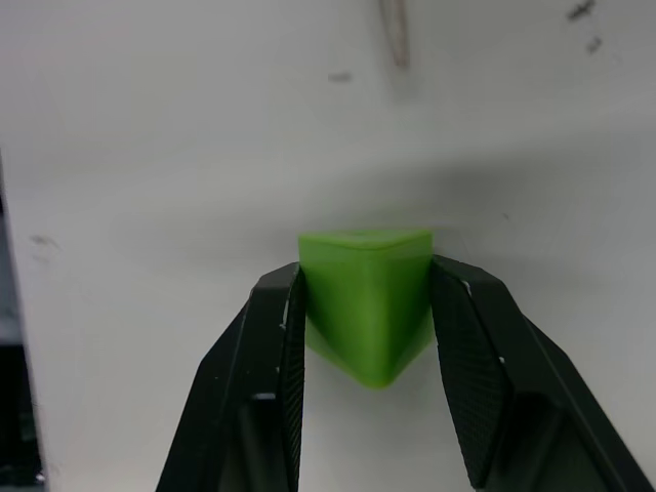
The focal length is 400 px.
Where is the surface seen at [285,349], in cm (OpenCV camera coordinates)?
(-0.7, 1.7, 6.4)

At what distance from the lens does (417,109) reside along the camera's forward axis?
4.05 inches

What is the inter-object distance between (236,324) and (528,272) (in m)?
0.072

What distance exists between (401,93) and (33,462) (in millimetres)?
152

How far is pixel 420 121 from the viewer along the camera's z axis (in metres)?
0.103

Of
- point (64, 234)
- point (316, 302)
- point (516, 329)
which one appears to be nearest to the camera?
point (516, 329)

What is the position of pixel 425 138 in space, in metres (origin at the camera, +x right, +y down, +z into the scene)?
(0.025, -0.027, 0.103)

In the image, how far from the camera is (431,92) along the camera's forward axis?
0.335 feet

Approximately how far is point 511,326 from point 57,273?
4.91 inches

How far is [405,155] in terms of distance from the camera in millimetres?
103

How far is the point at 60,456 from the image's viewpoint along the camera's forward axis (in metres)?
0.120

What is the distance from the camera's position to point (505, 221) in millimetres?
99

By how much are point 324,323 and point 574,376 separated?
0.161 feet

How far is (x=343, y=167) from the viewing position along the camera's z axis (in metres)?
0.106

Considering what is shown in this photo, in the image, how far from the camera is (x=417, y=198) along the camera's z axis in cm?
10.3

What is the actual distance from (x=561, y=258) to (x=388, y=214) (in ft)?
0.142

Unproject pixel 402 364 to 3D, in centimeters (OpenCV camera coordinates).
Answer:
(1.6, 2.7, 8.8)

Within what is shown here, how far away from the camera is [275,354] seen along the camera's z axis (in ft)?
0.207

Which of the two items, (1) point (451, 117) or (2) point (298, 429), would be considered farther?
(1) point (451, 117)

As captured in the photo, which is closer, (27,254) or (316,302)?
(316,302)

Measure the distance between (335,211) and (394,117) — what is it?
0.094 ft

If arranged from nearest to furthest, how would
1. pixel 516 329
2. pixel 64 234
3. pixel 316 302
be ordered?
pixel 516 329
pixel 316 302
pixel 64 234

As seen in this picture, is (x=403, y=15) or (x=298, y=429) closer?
(x=298, y=429)
